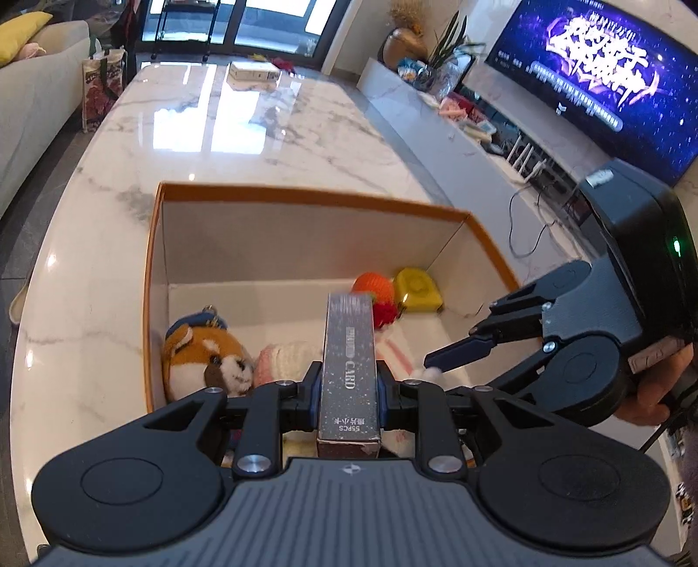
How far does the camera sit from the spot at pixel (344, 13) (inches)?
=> 75 inches
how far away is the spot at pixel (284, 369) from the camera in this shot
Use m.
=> 0.22 meters
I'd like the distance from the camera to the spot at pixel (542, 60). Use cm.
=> 102 centimeters
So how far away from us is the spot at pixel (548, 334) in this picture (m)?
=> 0.15 meters
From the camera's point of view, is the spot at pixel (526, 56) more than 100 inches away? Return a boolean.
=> false
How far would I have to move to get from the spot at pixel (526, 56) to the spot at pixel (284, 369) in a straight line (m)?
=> 1.73 meters
